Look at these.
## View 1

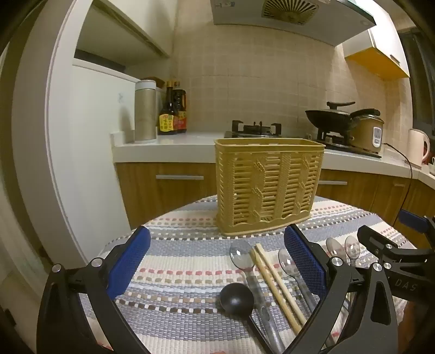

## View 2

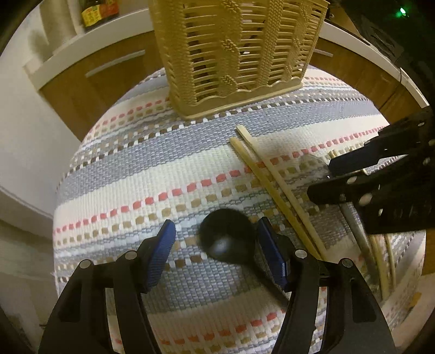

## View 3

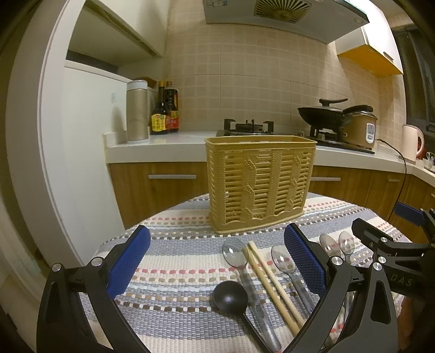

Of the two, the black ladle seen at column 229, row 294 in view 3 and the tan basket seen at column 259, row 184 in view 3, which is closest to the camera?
The closer one is the black ladle.
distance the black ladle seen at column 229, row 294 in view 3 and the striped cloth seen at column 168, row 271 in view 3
Just about 9.0cm.
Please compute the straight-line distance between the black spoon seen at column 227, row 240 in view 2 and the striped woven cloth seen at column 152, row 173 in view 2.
Estimated: 8.9cm.
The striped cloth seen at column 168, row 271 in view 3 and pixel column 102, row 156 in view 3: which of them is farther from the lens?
The more distant is pixel column 102, row 156 in view 3.
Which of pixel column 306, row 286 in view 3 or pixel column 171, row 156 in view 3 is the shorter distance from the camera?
Closer: pixel column 306, row 286 in view 3
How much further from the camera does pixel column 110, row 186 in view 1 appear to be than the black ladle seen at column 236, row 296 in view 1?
Approximately 30.4cm.
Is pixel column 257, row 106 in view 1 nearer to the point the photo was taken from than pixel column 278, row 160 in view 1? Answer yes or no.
No.
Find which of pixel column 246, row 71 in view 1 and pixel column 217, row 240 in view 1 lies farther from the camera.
The more distant is pixel column 246, row 71 in view 1.
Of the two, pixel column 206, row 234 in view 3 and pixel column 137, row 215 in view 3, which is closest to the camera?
Pixel column 206, row 234 in view 3 is closest.
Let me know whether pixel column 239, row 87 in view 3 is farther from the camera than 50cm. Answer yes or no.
Yes.
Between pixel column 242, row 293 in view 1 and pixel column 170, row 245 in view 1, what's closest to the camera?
pixel column 242, row 293 in view 1
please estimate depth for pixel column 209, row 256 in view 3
The depth is 22.2cm.
